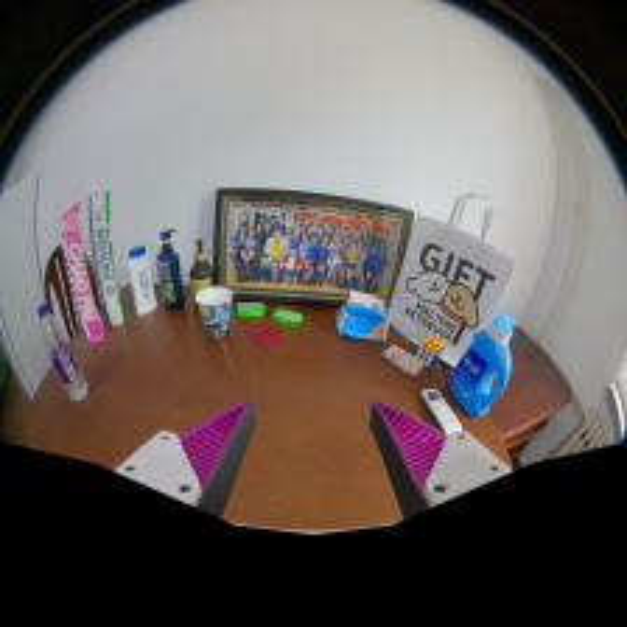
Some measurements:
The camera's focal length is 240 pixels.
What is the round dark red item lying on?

The brown table

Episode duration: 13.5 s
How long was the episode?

The episode lasted 13.5 seconds.

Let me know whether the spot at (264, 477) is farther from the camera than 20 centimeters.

Yes.

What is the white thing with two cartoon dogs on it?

A gift bag

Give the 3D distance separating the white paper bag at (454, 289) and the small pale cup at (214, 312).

58.3 centimeters.

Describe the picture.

A two-jawed gripper faces a brown table holding bottles, a patterned cup, a framed group photo, a gift bag and other household items against a pale wall.

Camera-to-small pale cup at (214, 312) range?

52.1 centimeters.

